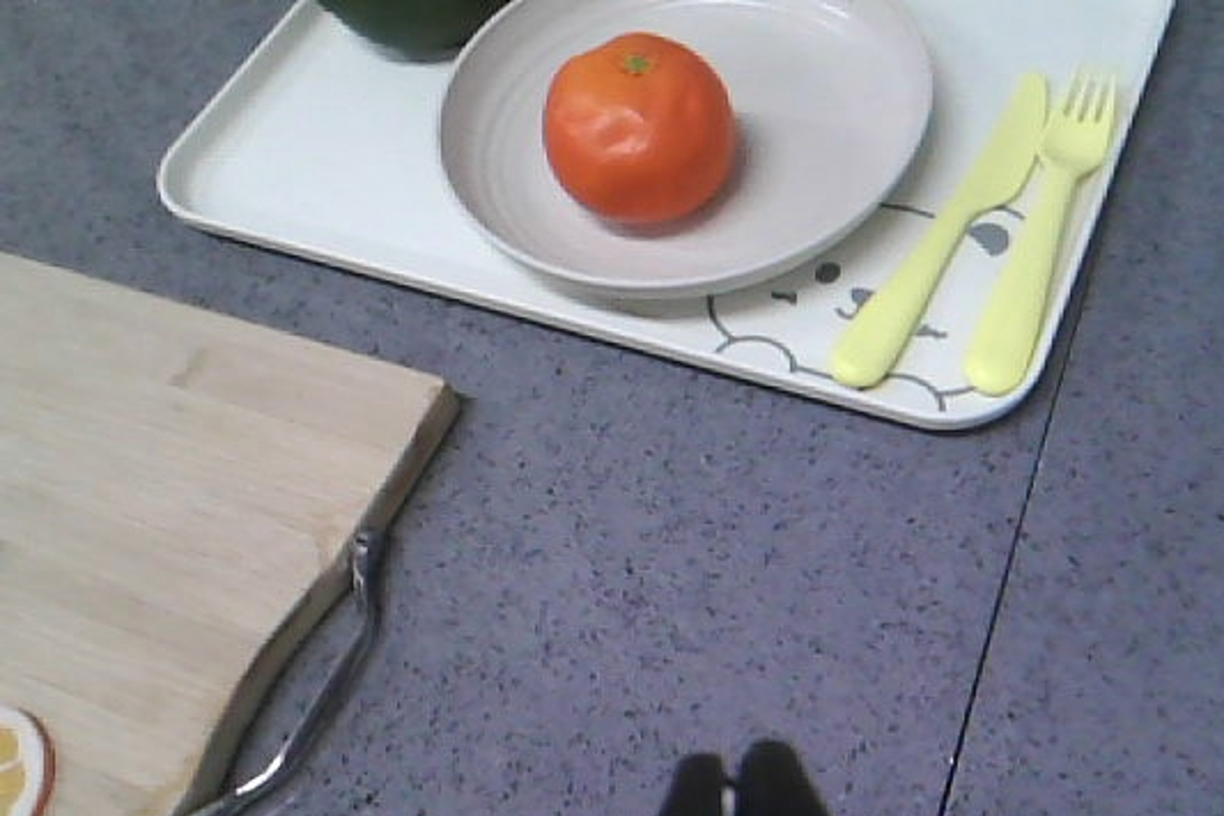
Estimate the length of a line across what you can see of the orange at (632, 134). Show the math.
Actual size ≈ 7.1 cm
Opposite edges: (548, 163), (729, 102)
Size in the image = √((729 - 548)² + (163 - 102)²) = 191 px
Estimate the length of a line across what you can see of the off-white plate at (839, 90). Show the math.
Actual size ≈ 19.0 cm
Opposite edges: (442, 149), (917, 149)
Size in the image = 917 - 442 = 475 px
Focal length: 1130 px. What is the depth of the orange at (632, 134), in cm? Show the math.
Depth = focal length × actual size / size in the image = 1130 × 7.1 / 191 = 42.0 cm
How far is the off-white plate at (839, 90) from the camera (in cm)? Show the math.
Depth = focal length × actual size / size in the image = 1130 × 19.0 / 475 = 45.2 cm
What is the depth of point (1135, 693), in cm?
34.3
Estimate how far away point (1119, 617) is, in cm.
35.6
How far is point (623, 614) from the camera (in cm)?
37.3
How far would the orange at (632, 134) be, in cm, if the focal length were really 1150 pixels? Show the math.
Depth = focal length × actual size / size in the image = 1150 × 7.1 / 191 = 42.7 cm
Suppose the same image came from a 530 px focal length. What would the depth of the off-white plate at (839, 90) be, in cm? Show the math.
Depth = focal length × actual size / size in the image = 530 × 19.0 / 475 = 21.2 cm
